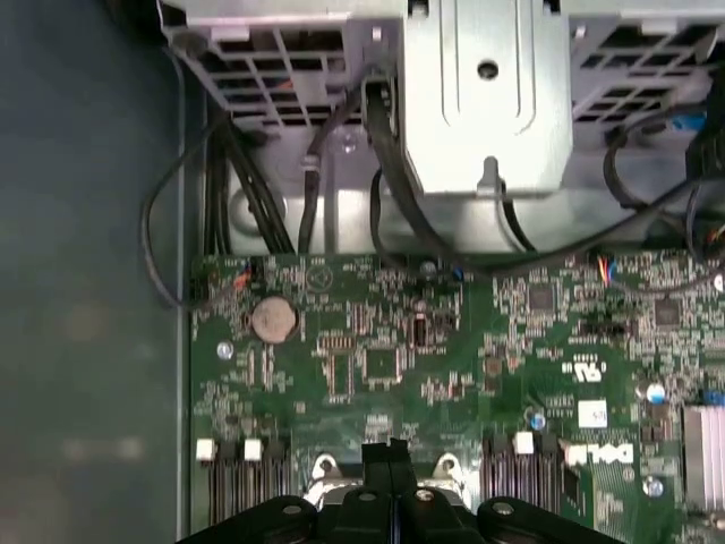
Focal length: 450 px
distance camera the green motherboard at pixel column 374, row 341
I need it in cm. Roughly is fine. Write numbers in words.
twenty-one centimetres
distance camera pixel column 418, row 222
I need it in cm. Roughly is fine. Write numbers in words.
fifteen centimetres
distance camera pixel column 389, row 399
I need it in cm. Roughly is fine. Write numbers in words.
twenty-one centimetres
distance camera pixel column 219, row 238
I need it in cm. Roughly is fine. Write numbers in words.
twenty-two centimetres
